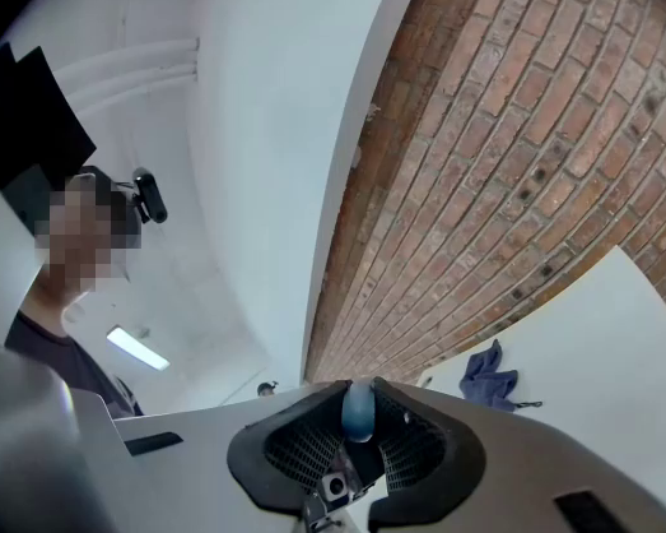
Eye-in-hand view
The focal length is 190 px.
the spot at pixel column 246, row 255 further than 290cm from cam no
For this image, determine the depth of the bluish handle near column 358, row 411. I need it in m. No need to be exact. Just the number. 0.08
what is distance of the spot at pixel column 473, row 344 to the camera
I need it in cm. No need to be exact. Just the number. 56
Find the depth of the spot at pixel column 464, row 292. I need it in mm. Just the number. 523
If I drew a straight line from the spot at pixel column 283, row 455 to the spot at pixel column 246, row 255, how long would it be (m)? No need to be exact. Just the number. 1.48
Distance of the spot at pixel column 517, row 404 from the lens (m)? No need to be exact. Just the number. 0.19
